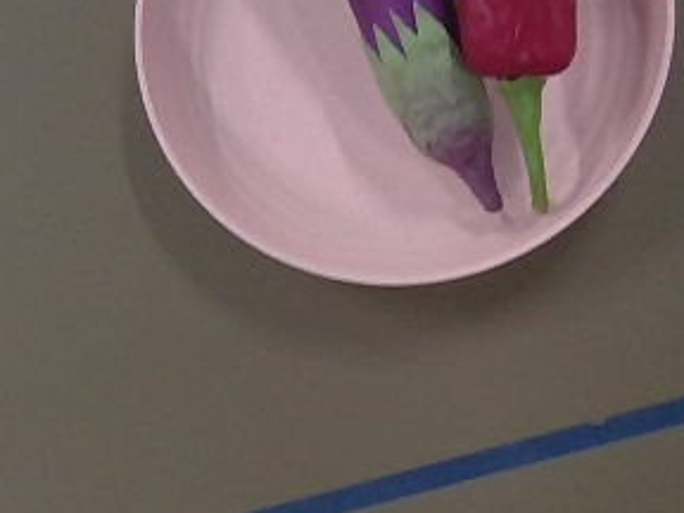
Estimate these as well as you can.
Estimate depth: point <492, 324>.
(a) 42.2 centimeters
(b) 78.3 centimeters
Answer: (a) 42.2 centimeters
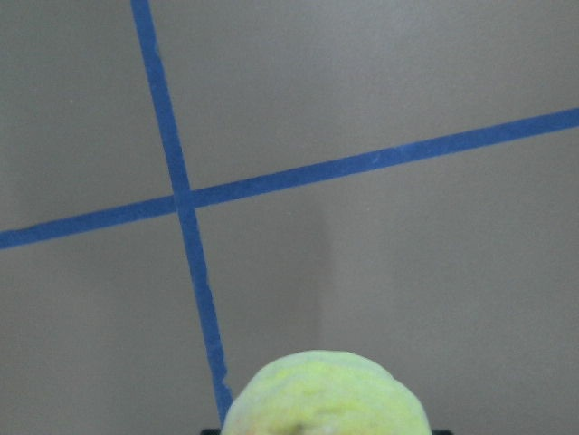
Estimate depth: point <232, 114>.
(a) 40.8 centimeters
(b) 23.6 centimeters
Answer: (b) 23.6 centimeters
